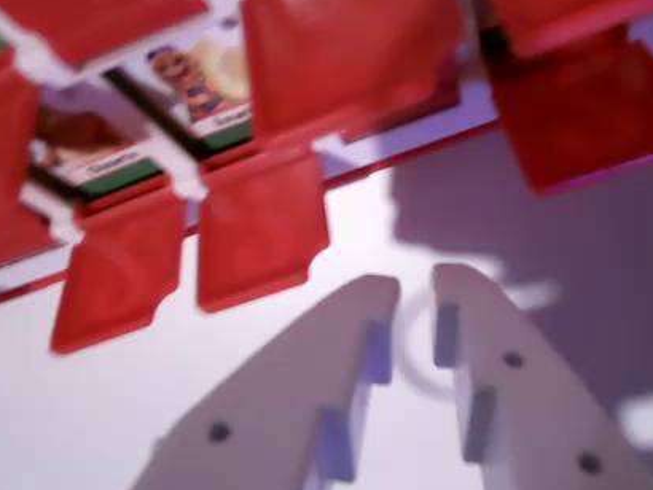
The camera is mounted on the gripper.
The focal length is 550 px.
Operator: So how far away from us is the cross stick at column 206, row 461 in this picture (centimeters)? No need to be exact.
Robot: The camera can't see the cross stick from here.
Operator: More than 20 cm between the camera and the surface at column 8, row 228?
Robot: no
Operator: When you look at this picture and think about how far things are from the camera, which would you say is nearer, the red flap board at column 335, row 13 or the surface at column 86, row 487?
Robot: The red flap board at column 335, row 13, I think.
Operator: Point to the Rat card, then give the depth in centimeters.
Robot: I'd need a view that shows the Rat card, and this one doesn't.
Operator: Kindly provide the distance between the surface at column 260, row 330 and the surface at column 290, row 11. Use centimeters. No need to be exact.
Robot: Close to 10 cm.
